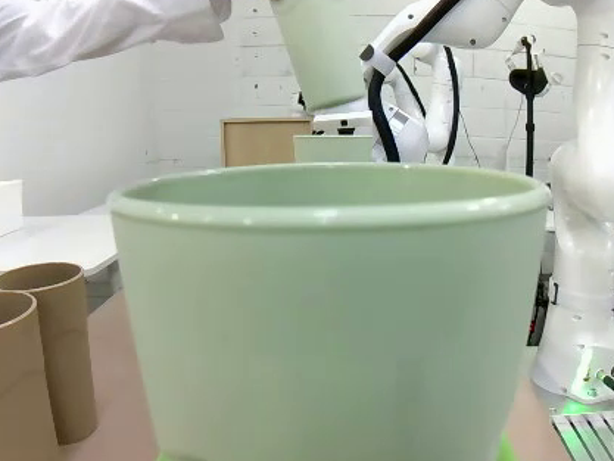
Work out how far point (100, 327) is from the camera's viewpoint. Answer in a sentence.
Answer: Point (100, 327) appears at a camera distance of 715 mm.
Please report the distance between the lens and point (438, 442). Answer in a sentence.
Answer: From the viewpoint of this photo, point (438, 442) is 77 mm away.
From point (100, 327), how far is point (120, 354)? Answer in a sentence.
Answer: The distance separating point (100, 327) and point (120, 354) is roughly 100 mm.
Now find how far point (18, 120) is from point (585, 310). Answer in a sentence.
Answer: The vector from point (585, 310) to point (18, 120) has a length of 2039 mm.
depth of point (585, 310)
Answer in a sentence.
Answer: Looking through the camera, point (585, 310) is about 750 mm away.
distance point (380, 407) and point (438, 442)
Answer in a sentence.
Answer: The distance separating point (380, 407) and point (438, 442) is roughly 14 mm.
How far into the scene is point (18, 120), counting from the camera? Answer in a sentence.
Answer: Point (18, 120) has a depth from the camera of 1901 mm.
